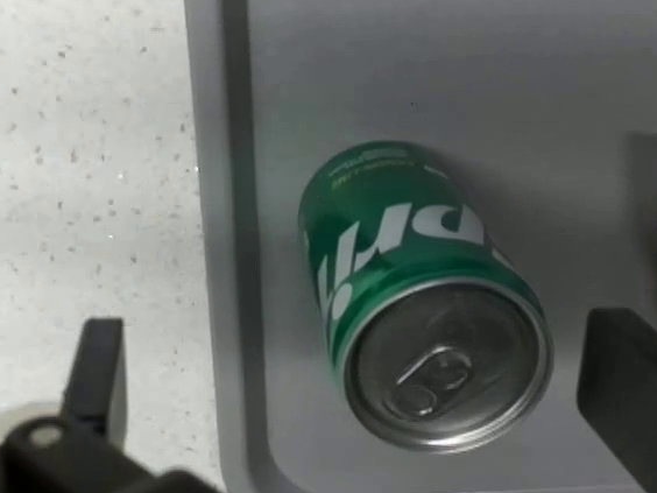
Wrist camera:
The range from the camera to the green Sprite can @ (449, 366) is 0.23 m.
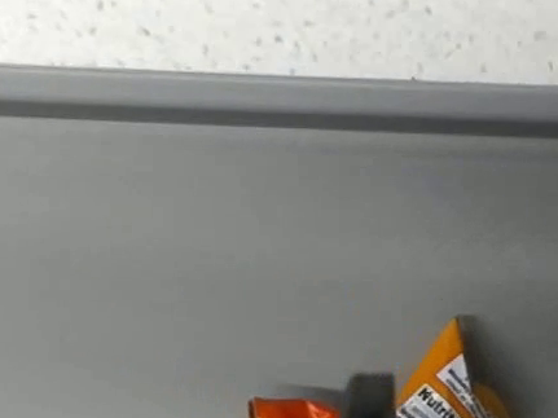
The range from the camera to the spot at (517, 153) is 0.33 m.
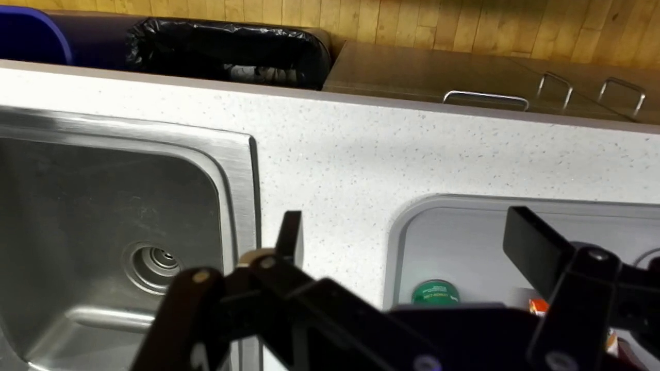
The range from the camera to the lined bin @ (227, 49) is 0.73 m.
